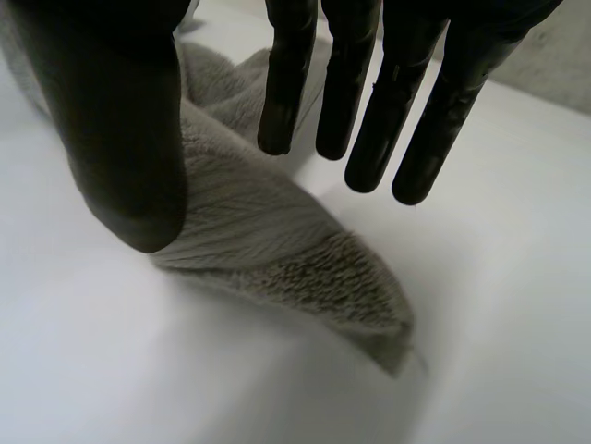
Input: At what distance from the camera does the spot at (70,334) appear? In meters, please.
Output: 0.27 m.
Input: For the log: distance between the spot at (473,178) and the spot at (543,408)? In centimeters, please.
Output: 24 cm.
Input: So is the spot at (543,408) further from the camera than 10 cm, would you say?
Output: Yes.
